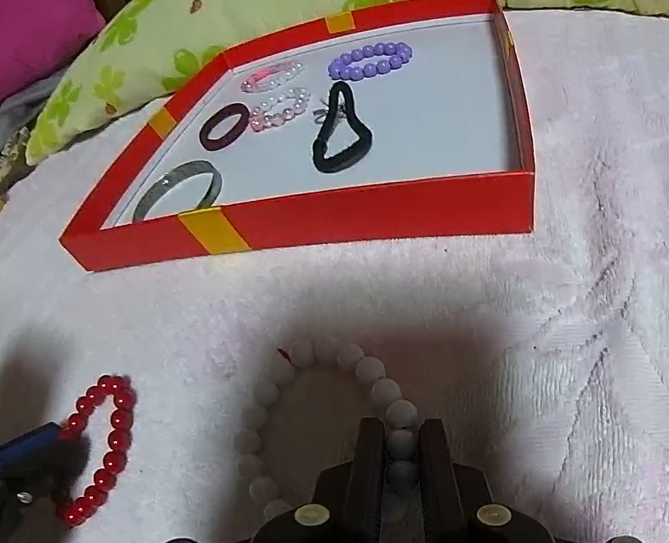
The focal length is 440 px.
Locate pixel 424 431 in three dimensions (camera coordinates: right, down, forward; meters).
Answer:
(0.023, 0.042, 0.107)

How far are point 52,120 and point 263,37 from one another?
1.212 ft

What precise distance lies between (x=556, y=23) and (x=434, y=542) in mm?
395

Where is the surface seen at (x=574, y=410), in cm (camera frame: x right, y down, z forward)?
(7.0, 4.0, 11.0)

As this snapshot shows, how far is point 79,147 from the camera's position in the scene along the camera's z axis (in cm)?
50.1

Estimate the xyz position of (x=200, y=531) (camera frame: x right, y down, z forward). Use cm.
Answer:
(-5.0, 8.7, 12.6)

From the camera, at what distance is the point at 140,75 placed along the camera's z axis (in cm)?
44.9

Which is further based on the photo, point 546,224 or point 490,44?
point 490,44

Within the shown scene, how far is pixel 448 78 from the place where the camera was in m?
0.252

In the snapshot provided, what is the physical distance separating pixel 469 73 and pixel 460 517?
25.9cm

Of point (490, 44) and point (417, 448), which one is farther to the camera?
point (490, 44)

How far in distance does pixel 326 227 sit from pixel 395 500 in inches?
4.33

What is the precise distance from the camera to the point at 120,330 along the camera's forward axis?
8.14 inches

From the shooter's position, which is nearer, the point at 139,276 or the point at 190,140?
the point at 139,276

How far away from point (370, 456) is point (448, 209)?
0.321 ft

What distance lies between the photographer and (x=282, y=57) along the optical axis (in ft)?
1.227

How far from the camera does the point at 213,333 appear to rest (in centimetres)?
17.9

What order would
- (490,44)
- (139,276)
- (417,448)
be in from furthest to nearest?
(490,44)
(139,276)
(417,448)

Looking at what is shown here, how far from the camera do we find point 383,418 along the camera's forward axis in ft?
0.423

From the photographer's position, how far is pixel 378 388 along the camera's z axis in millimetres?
133

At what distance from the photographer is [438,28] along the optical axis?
1.048 ft

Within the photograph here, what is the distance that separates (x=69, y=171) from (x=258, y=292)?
15.82 inches

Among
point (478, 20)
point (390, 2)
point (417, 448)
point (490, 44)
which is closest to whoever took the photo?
point (417, 448)
